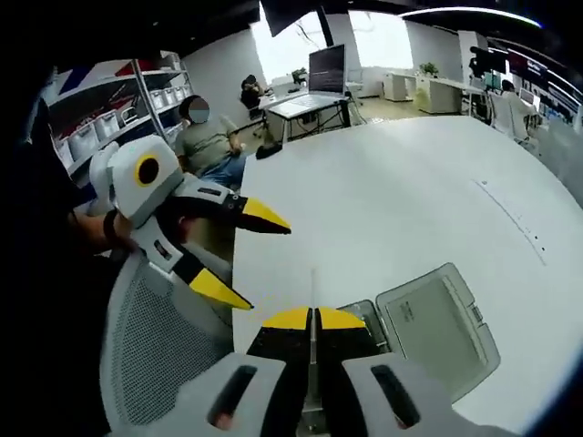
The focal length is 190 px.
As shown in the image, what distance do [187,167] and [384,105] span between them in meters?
4.19

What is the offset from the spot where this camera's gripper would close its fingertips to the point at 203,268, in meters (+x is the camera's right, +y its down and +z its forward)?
(-0.091, -0.019, 0.006)

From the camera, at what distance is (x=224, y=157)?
1259 millimetres

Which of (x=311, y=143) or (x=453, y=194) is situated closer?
(x=453, y=194)

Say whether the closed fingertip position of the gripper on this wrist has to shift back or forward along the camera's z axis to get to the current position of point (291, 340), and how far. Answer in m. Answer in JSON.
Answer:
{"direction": "back", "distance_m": 0.056}

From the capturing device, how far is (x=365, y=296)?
24.3cm

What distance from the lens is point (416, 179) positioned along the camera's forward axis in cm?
38.8

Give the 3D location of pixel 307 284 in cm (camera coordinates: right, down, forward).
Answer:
(0.2, 9.3, 27.8)

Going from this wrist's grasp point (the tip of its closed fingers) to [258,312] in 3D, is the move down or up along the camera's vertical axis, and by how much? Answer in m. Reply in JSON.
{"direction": "down", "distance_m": 0.080}

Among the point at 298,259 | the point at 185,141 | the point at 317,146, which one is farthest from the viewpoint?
the point at 185,141

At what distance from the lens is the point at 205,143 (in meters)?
1.23

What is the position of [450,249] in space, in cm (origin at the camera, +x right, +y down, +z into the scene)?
(23.6, 4.6, 24.9)

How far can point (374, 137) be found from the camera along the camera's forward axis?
0.59 metres

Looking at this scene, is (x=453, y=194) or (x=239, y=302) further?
(x=453, y=194)

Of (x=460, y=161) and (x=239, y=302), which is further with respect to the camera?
(x=460, y=161)

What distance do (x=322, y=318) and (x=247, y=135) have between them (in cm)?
434.6

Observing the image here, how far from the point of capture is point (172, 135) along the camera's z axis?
179.4 cm

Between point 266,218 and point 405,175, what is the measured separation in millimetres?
377

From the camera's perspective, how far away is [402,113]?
301.1 centimetres

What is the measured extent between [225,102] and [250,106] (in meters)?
0.81

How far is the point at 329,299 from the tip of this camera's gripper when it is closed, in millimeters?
137

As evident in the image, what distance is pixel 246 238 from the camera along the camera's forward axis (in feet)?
1.24

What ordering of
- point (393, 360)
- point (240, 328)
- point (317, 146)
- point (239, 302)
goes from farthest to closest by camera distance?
point (317, 146), point (240, 328), point (239, 302), point (393, 360)

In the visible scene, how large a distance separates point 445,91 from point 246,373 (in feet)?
15.66

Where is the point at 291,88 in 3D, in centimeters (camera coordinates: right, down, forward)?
(-19.5, -187.1, 224.5)

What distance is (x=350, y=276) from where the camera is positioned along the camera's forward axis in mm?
270

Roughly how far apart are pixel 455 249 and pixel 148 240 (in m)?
0.41
